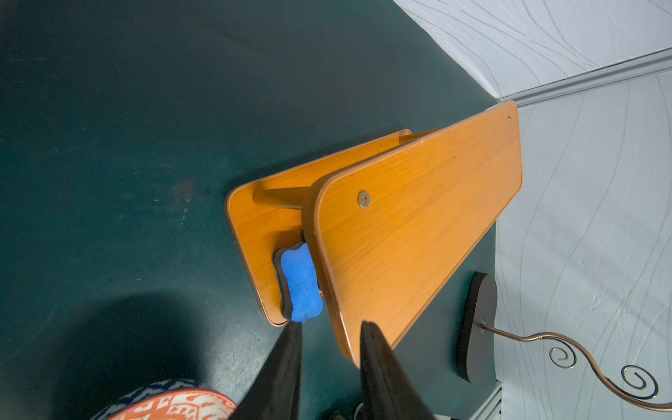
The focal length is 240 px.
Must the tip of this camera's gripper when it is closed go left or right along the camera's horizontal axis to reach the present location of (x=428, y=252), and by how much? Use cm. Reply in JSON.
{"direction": "right", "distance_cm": 5.8}

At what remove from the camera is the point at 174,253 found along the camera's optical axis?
0.607ft

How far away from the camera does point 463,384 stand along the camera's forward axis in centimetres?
50.7

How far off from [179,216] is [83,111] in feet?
0.280

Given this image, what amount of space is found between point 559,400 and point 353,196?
0.814 m

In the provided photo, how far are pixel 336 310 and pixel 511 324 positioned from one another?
743 mm

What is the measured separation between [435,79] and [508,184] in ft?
0.927

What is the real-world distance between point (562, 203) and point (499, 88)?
11.55 inches

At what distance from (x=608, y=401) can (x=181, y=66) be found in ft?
2.963

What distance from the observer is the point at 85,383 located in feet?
0.509

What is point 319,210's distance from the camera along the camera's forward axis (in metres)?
0.086

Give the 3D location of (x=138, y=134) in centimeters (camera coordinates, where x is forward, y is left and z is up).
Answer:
(17.1, 14.1, 4.7)

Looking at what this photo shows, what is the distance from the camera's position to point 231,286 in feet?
0.692

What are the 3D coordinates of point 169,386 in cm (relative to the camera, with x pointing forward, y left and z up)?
(14.5, 10.1, -10.6)

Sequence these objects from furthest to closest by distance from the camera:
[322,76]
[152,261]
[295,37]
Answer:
[322,76] > [295,37] > [152,261]

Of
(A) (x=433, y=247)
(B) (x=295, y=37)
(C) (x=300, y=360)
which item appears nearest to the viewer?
(C) (x=300, y=360)

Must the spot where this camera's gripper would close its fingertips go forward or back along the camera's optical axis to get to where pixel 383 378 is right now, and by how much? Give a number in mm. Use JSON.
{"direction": "back", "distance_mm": 29}

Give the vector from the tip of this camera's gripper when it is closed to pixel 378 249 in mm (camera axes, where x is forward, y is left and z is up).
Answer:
(12, -21, 31)

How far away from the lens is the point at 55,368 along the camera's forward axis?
0.482 feet

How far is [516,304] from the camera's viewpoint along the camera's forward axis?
603 mm

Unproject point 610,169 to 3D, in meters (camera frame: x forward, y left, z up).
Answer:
(0.485, -0.576, 0.065)

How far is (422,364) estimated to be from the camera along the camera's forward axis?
40.5cm

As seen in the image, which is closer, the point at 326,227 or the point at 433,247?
the point at 326,227

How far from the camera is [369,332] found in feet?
0.284

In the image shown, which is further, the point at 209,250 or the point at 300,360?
the point at 209,250

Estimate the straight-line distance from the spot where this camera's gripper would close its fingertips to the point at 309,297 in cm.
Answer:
12.7
